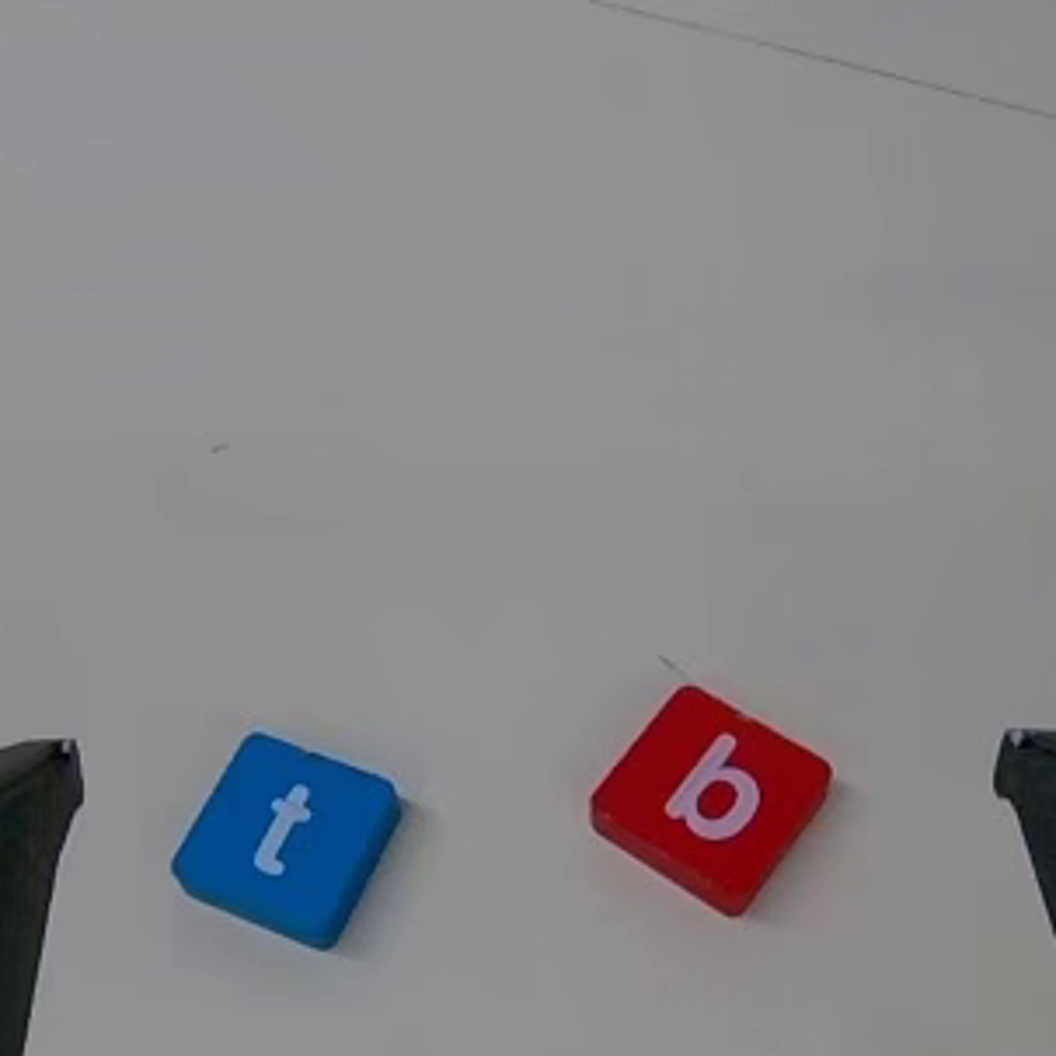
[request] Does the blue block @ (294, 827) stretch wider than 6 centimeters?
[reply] no
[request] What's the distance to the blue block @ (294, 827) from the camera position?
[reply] around 24.6 centimeters
